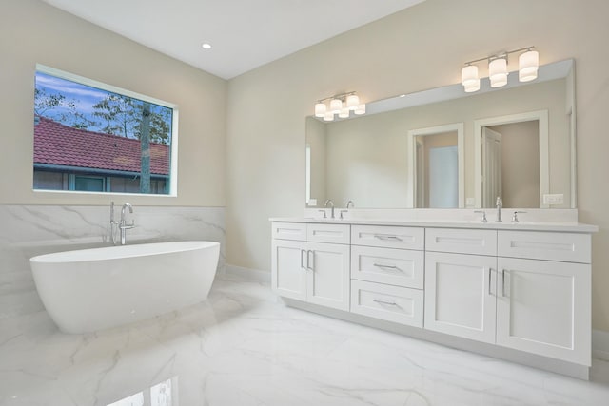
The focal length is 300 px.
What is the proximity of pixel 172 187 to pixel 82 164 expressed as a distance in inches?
37.2

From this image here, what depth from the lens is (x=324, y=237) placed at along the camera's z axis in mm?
2586

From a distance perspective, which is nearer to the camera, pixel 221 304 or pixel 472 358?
pixel 472 358

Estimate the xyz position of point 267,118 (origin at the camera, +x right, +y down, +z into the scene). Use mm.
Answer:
(-468, -1082, 3799)

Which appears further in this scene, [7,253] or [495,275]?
[7,253]

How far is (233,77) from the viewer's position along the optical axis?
13.7ft

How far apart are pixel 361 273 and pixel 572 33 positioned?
2.25 m

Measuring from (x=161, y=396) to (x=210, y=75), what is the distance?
3794 millimetres

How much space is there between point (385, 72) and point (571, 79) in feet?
4.58

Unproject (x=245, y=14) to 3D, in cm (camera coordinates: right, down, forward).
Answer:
(-56, -180, 285)

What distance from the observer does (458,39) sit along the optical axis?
97.9 inches

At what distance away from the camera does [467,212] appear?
2387 mm

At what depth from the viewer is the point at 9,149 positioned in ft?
8.20

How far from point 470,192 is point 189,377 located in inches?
92.8

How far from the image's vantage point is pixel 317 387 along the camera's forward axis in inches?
62.2

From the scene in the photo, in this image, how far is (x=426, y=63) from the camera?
2635 millimetres

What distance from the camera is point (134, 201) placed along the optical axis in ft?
10.8

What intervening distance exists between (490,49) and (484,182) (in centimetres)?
105

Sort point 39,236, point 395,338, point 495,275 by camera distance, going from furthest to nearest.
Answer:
point 39,236
point 395,338
point 495,275

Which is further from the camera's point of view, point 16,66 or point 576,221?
point 16,66

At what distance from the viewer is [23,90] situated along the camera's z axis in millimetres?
2578

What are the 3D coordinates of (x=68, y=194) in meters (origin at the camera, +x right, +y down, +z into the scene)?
(-2.23, -0.08, 2.82)

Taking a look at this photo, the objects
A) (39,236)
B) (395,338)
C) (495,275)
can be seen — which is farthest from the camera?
(39,236)
